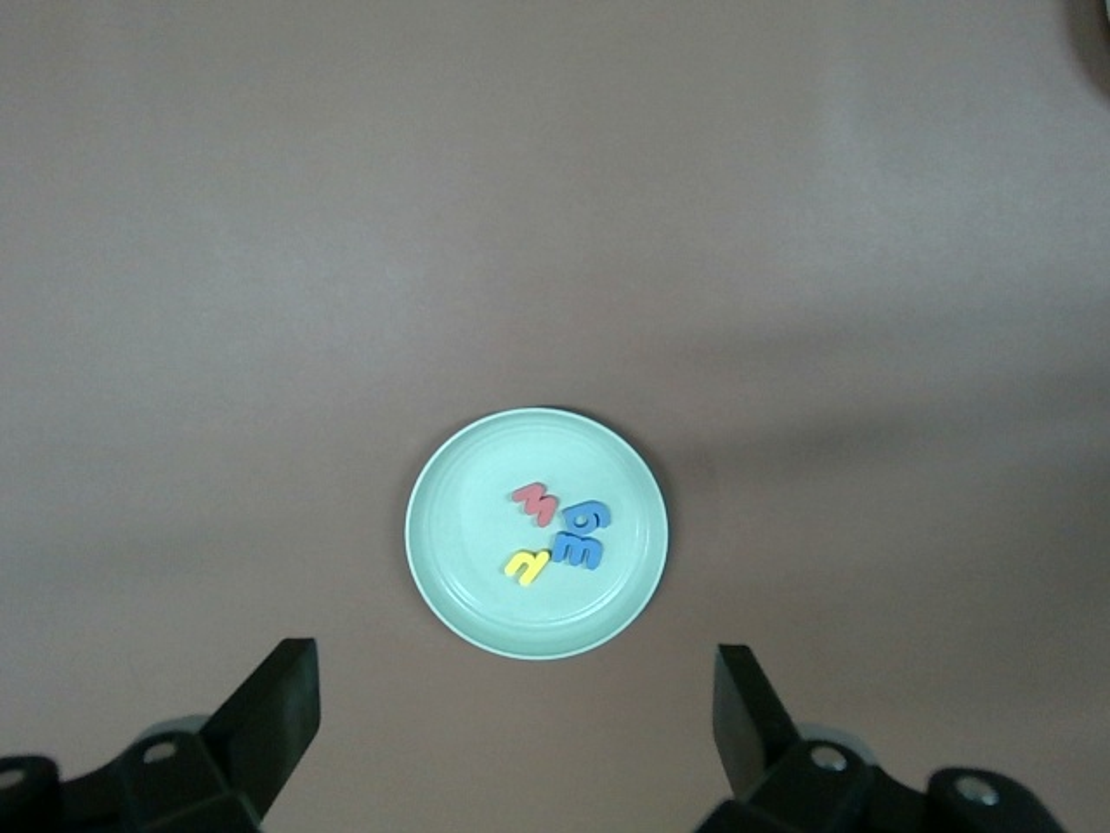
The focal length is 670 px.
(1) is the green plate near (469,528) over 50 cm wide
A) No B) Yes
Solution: A
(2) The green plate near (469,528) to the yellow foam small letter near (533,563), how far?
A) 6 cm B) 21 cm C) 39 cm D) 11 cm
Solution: A
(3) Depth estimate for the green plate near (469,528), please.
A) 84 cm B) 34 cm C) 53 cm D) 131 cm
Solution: C
